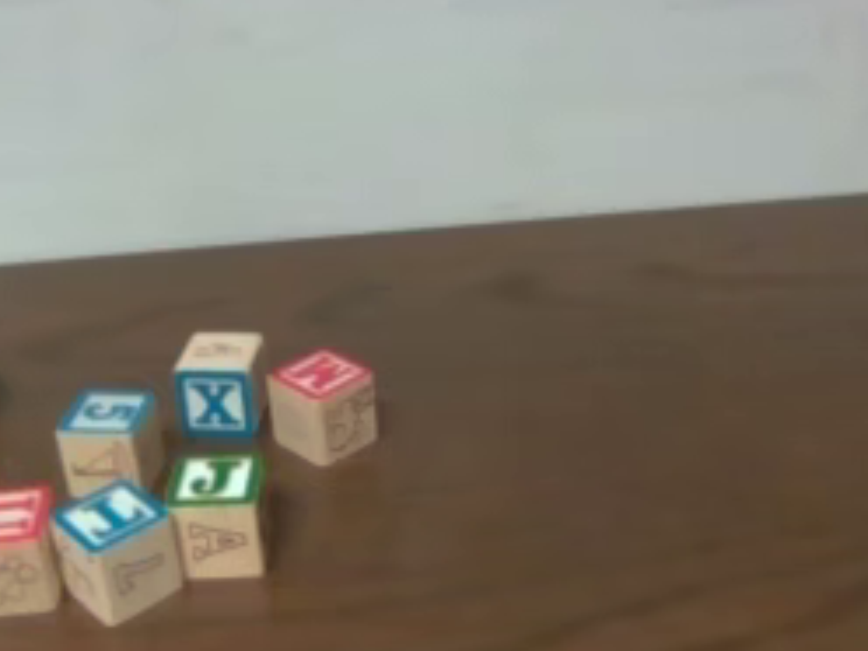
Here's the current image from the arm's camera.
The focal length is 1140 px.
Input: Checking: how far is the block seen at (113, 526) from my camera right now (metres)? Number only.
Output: 0.358
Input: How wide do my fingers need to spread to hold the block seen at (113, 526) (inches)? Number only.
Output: 1.5
